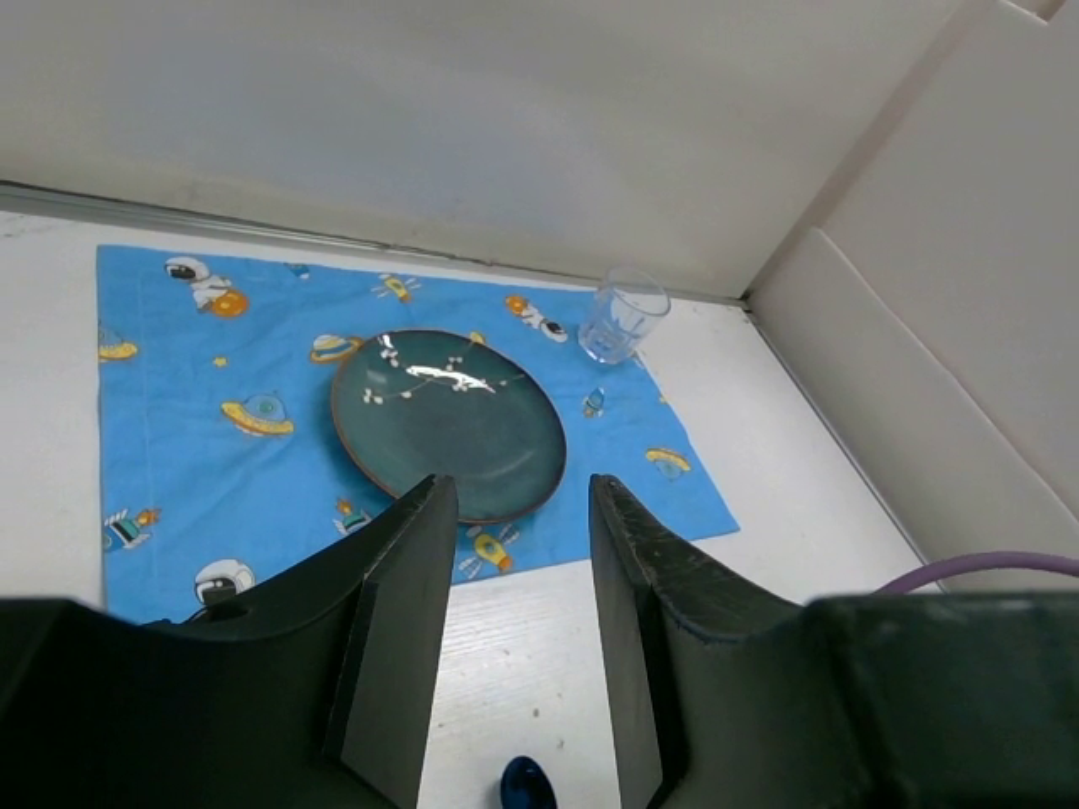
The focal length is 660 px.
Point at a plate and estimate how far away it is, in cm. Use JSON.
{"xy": [429, 403], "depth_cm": 59.7}
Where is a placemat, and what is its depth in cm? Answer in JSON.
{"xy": [230, 481], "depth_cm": 47.4}
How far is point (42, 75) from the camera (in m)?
0.52
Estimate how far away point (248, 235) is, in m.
0.65
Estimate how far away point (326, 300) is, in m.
0.63
